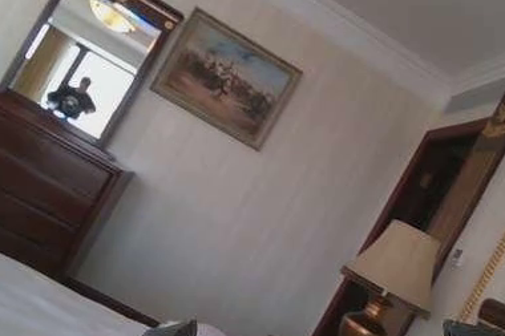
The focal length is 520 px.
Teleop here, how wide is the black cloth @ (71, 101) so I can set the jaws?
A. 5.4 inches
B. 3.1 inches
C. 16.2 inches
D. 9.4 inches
D.

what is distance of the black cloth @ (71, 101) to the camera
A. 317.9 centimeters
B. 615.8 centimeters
A.

